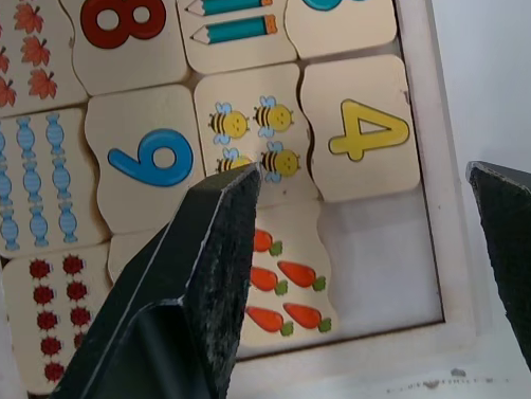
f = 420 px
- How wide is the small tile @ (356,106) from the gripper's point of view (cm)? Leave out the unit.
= 2.6
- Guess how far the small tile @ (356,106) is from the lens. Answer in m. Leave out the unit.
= 0.109
